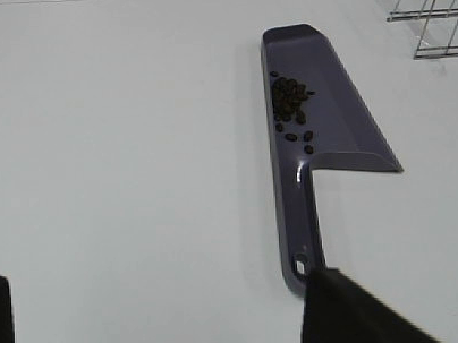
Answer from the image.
> After going 0.18 m forward, am I still short of the dustpan handle at pixel (302, 241)? Format: JSON
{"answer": true}
> Must the end effector translate rightward to align with the dustpan handle at pixel (302, 241)? Format: JSON
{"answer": true}
